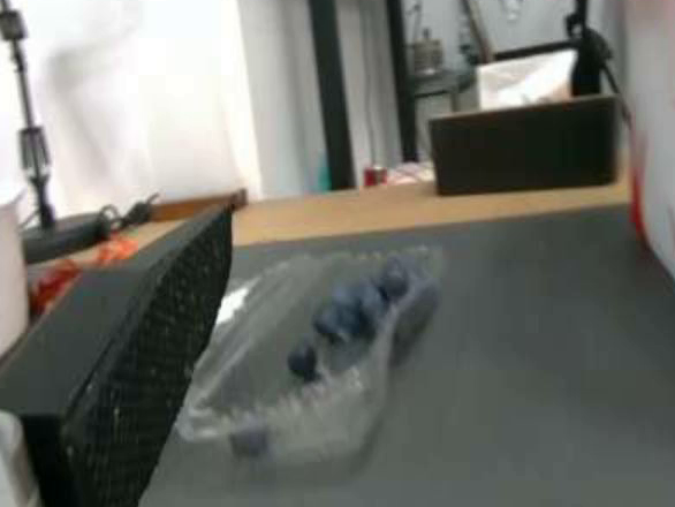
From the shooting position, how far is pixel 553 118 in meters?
0.62

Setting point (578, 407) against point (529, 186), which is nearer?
point (578, 407)

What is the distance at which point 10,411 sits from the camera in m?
0.07

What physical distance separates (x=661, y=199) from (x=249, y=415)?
25.9 centimetres

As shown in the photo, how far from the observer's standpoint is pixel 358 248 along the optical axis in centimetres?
58.5

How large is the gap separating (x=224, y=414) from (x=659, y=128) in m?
0.28

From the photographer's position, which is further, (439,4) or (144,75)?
(439,4)

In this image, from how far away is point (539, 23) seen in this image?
2.56m

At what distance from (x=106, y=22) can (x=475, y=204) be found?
0.68 metres

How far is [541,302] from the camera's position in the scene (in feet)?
1.23

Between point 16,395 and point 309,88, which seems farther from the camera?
point 309,88

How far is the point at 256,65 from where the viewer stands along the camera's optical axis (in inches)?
37.48

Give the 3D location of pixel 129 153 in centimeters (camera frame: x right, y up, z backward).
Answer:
(-35.6, 13.2, -101.6)

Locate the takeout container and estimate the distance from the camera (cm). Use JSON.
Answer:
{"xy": [323, 356], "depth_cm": 37.6}

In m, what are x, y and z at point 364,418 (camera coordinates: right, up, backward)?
(0.015, -0.065, -0.299)

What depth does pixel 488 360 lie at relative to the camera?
0.33 m

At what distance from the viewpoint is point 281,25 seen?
40.60 inches

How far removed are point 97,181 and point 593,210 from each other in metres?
0.85
